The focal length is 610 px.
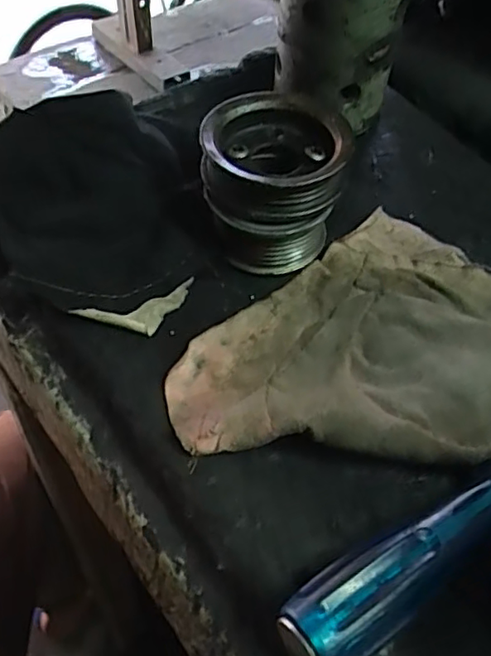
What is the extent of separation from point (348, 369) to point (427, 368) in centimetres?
3.3

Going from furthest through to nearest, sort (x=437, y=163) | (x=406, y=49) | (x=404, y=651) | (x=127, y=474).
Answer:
1. (x=406, y=49)
2. (x=437, y=163)
3. (x=127, y=474)
4. (x=404, y=651)

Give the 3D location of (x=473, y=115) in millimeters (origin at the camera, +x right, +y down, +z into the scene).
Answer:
(148, -138, 400)

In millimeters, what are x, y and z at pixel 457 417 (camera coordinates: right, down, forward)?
(80, 34, 231)

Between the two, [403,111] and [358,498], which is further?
[403,111]

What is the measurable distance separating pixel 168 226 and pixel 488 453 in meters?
0.181

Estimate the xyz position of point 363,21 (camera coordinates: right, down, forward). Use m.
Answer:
(0.059, -0.154, 0.307)

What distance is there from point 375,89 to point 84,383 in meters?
0.229

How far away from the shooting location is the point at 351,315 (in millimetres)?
287

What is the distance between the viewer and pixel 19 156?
0.309m

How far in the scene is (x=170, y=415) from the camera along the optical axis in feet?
0.827

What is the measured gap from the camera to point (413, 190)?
1.131ft

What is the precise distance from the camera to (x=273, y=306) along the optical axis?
0.294 metres

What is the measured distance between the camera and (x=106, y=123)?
0.318 metres

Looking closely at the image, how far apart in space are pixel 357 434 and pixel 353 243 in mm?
117

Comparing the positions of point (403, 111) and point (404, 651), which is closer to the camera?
point (404, 651)

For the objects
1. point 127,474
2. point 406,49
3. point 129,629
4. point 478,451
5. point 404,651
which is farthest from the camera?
point 129,629

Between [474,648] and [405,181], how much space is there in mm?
240

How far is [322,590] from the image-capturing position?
0.189 meters

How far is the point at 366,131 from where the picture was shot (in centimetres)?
37.1

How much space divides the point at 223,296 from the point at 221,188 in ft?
0.174

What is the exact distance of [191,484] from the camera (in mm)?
238
